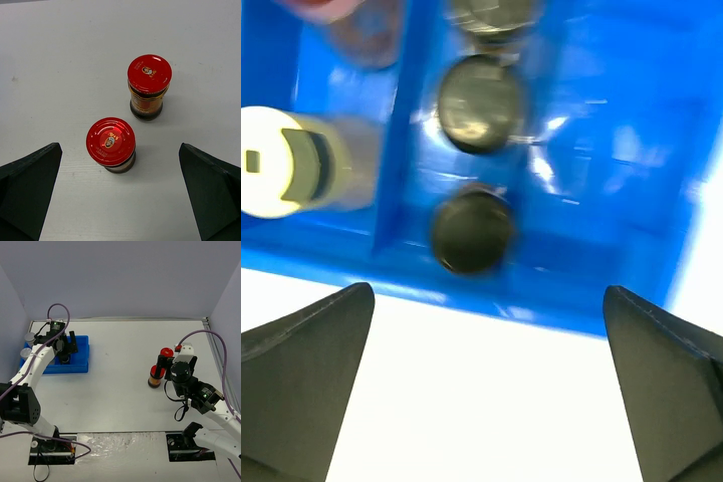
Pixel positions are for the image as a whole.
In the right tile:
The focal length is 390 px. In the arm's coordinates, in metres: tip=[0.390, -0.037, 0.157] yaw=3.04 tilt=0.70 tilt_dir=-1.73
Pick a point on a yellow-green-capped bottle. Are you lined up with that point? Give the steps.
Yellow-green-capped bottle: pixel (266, 163)
Spot straight below the gripper: (488, 276)
Gap right in the picture ≈ -0.091 m
Gap up in the picture ≈ 0.049 m
Picture right, in the arm's axes = (cos(yaw), sin(yaw)) = (cos(3.04), sin(3.04)) = (-0.995, 0.101)
Picture up, in the arm's axes = (-sin(yaw), cos(yaw)) = (-0.101, -0.995)
Move = gap right × picture right + gap up × picture up = -0.091 × (-0.995, 0.101) + 0.049 × (-0.101, -0.995) = (0.086, -0.058) m
Target = tip + move = (0.390, -0.037) + (0.086, -0.058) = (0.476, -0.095) m
Length of the move = √(0.086² + (-0.058)²) = 0.104 m
Lined up (within 0.02 m)? 0.104 ≥ 0.02, so no
